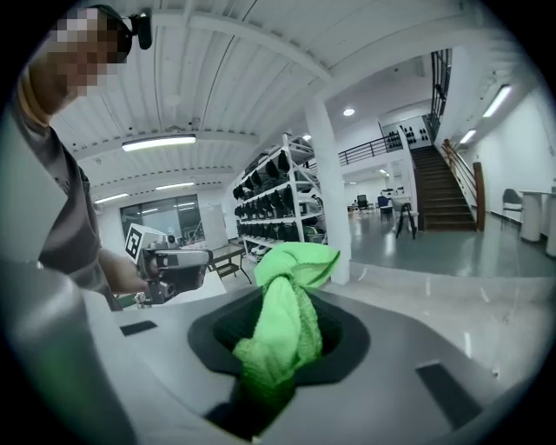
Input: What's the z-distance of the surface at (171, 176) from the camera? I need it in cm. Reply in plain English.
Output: The distance from the camera to the surface at (171, 176) is 301 centimeters.
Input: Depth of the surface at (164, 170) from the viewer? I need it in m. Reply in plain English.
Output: The surface at (164, 170) sits 2.79 meters from the camera.
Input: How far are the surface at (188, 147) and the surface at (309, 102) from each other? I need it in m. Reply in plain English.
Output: The distance from the surface at (188, 147) to the surface at (309, 102) is 2.54 meters.
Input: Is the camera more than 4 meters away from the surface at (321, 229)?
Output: No.
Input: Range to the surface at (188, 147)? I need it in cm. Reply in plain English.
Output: From where the picture was taken, the surface at (188, 147) is about 226 centimeters away.
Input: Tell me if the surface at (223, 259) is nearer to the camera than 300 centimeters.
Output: Yes.
